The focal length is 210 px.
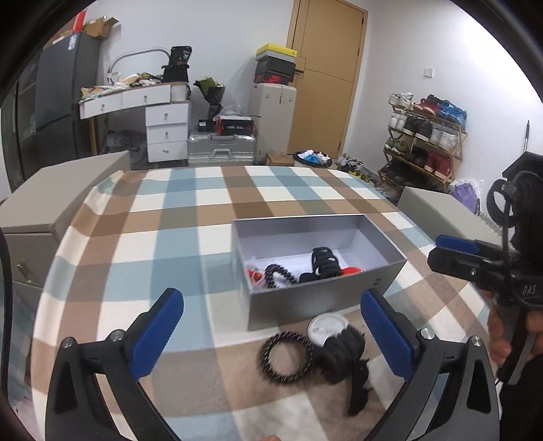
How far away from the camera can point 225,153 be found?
132.4cm

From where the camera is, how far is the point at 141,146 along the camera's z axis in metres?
1.45

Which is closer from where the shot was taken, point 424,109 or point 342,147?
point 424,109

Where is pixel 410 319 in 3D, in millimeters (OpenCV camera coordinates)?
(176, 110, 206)

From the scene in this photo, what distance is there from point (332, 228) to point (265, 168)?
0.33 metres

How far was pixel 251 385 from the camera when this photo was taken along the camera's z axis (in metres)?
0.14

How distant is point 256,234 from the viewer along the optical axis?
23.4 cm

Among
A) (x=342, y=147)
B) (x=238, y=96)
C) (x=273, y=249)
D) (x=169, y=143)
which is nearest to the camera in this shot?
(x=273, y=249)

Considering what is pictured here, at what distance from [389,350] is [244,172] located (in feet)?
1.59

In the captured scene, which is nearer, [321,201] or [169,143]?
[321,201]

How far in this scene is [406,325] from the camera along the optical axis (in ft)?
0.23

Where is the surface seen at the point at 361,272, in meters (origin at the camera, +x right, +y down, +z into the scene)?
(0.082, 0.037, 0.176)

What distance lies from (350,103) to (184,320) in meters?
2.56

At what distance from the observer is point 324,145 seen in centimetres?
221.5

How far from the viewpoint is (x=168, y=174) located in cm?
43.8

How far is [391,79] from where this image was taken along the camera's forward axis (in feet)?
4.58

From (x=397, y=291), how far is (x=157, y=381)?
0.30m
